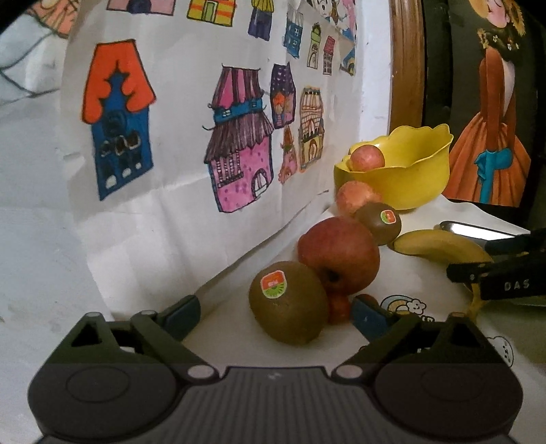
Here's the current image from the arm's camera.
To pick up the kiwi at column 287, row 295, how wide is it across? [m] 0.054m
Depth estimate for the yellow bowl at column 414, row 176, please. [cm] 31.8cm
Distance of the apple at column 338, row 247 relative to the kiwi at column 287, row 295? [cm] 6.1cm
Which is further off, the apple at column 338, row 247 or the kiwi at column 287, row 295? The apple
